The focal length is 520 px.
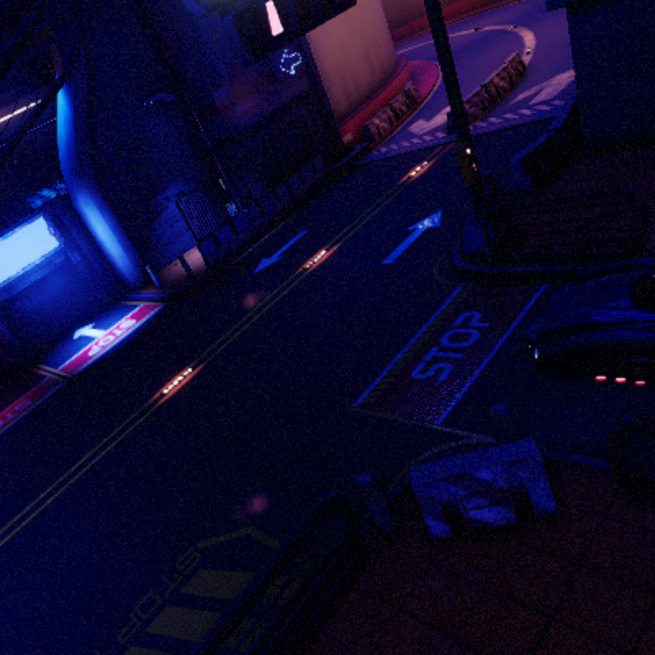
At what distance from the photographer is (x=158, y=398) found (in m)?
13.3

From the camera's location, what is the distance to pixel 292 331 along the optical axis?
13633 mm

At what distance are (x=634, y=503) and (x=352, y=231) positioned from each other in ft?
43.3

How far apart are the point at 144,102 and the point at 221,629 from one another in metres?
20.6

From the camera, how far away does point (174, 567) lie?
7.97m

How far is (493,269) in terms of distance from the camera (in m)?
12.0

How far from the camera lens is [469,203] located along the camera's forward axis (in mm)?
16158

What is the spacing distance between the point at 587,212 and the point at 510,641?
32.3 feet

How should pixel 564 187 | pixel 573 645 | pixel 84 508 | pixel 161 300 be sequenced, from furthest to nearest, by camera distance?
pixel 161 300
pixel 564 187
pixel 84 508
pixel 573 645

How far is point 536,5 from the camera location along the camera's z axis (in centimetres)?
4161

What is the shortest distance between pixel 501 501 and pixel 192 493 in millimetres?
5643

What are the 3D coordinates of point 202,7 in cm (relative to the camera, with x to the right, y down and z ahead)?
(-167, -407, 710)

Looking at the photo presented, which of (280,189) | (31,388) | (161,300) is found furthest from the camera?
(280,189)

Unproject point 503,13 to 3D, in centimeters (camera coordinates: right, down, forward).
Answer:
(1284, -2345, 4544)

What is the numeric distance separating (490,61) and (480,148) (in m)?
15.1

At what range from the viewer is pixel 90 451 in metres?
12.3

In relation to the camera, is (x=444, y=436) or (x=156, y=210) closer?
(x=444, y=436)

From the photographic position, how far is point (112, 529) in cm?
936

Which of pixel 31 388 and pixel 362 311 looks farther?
pixel 31 388

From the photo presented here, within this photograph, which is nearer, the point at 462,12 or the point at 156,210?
the point at 156,210

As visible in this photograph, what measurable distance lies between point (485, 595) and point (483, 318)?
19.9 feet

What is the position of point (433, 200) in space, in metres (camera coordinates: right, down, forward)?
(3.12, -3.82, 17.56)

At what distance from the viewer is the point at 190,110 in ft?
73.3
